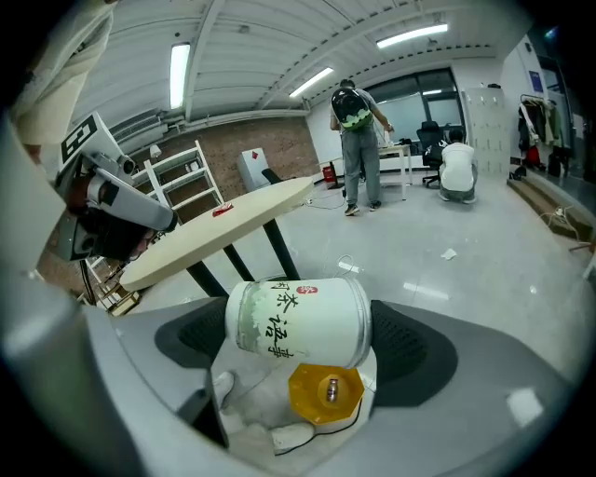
Find the depth of point (413,171). Use cm. -> roughly 293 centimetres
Could you estimate how far point (368,161) is from the camera? Use cm. -> roughly 147 centimetres
Point (188,158) is how far from the camera? Use cm. -> roughly 234 centimetres
Tell me how far into the scene point (323,123) sits, measured from the camera. Use cm. -> roughly 400 centimetres
Point (338,138): less than 200 centimetres from camera? -> no
Does point (237,251) sit beyond the 300 centimetres mark from the camera? -> no
